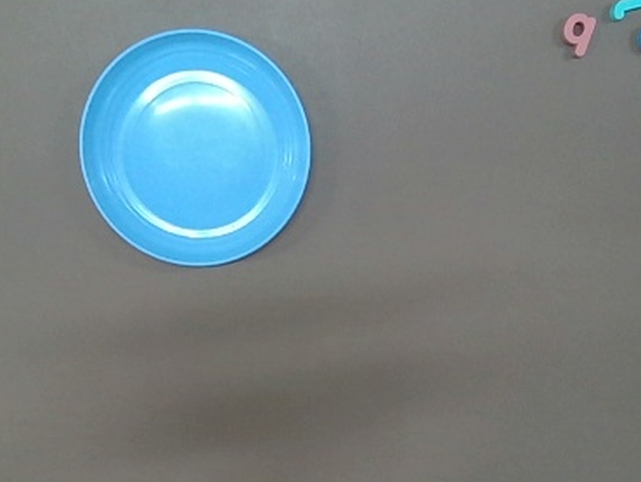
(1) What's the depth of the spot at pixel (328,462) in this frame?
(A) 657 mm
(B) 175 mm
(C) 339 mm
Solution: A
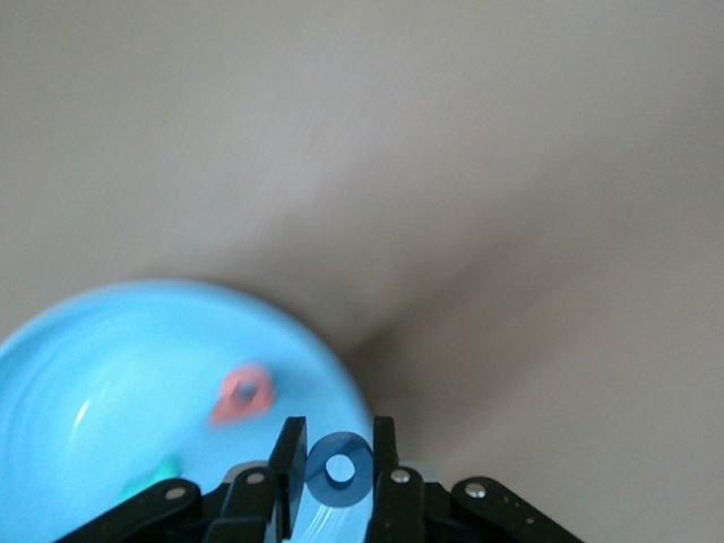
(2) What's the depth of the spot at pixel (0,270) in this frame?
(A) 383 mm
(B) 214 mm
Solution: B
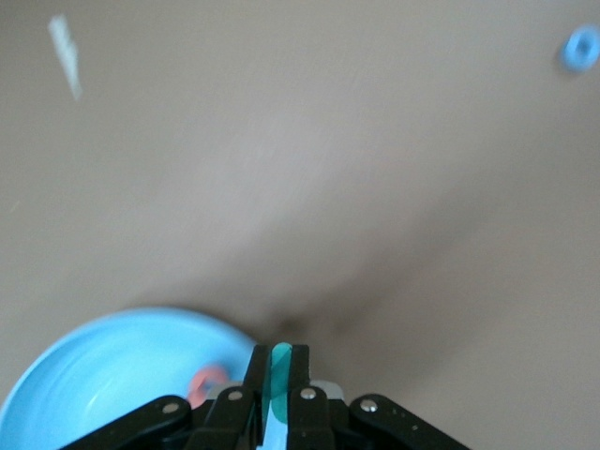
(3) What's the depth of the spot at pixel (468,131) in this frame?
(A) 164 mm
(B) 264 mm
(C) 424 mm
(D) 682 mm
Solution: B
